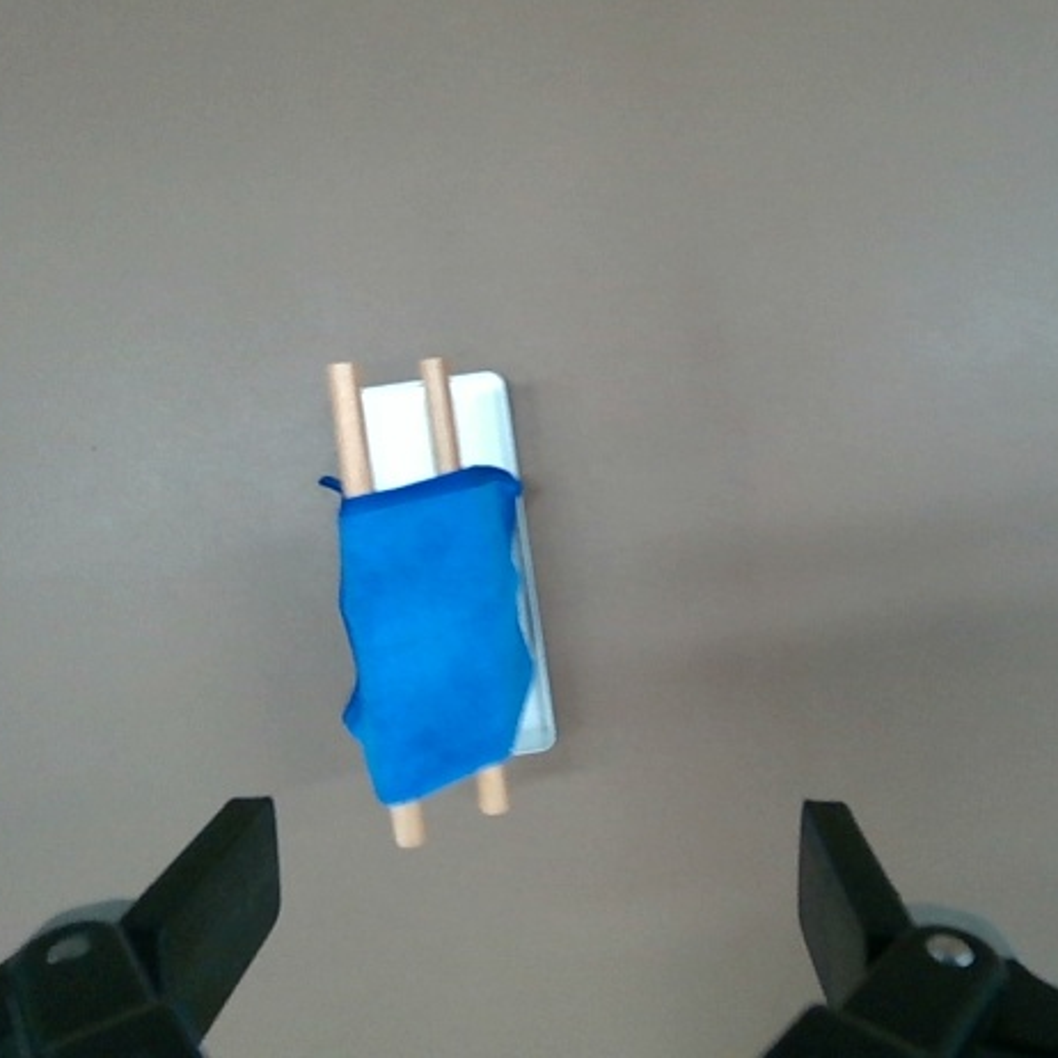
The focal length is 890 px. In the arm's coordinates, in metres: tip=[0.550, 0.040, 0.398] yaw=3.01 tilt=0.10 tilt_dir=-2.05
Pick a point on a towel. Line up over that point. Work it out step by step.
Towel: pixel (427, 635)
Spot straight below the gripper: (561, 617)
Offset right in the picture: about -0.064 m
Offset up in the picture: about 0.008 m, ignoring height (the point only appears below the landing spot because of the viewpoint)
Picture right, in the arm's axes = (cos(yaw), sin(yaw)) = (cos(3.01), sin(3.01)) = (-0.991, 0.131)
Picture up, in the arm's axes = (-sin(yaw), cos(yaw)) = (-0.131, -0.991)
Move = offset right * picture right + offset up * picture up = -0.064 * (-0.991, 0.131) + 0.008 * (-0.131, -0.991) = (0.062, -0.016) m
Goal = tip + move = (0.550, 0.040) + (0.062, -0.016) = (0.612, 0.024) m
Length of the move = sqrt(0.062^2 + (-0.016)^2) = 0.064 m
Lined up already (within 0.02 m)? 0.064 >= 0.02, so no
